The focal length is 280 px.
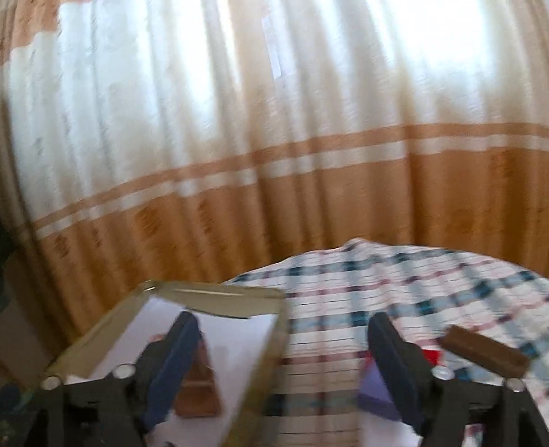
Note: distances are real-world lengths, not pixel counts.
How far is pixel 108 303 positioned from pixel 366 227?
0.859m

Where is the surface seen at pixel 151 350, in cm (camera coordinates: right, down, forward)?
(-4.3, 4.3, 8.2)

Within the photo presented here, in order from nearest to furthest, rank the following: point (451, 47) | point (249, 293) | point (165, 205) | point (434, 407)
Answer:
point (434, 407) < point (249, 293) < point (451, 47) < point (165, 205)

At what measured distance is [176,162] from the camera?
57.3 cm

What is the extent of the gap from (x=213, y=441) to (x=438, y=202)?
60.1 cm

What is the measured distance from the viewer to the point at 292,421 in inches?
7.05

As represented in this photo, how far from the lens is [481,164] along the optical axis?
0.527 m

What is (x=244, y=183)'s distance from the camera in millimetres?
590

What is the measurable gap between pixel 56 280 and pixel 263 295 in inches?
35.79

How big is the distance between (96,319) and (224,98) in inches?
33.69

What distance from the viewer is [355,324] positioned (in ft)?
0.912

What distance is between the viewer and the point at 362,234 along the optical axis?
576mm

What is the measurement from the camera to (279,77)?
1.684 ft

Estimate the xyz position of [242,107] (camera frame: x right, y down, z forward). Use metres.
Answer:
(-0.068, -0.249, 0.552)

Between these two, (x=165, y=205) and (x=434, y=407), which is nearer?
(x=434, y=407)

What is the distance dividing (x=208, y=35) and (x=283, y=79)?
20.7 cm

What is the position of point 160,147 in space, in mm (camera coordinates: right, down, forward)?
(-296, -201, 662)

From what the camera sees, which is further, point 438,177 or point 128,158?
point 128,158

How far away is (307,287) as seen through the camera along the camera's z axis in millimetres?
357

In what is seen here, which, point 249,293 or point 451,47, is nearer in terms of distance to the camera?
point 249,293

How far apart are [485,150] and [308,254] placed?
518mm

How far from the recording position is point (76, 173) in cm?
62.7

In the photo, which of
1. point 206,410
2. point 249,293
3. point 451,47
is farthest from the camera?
point 451,47
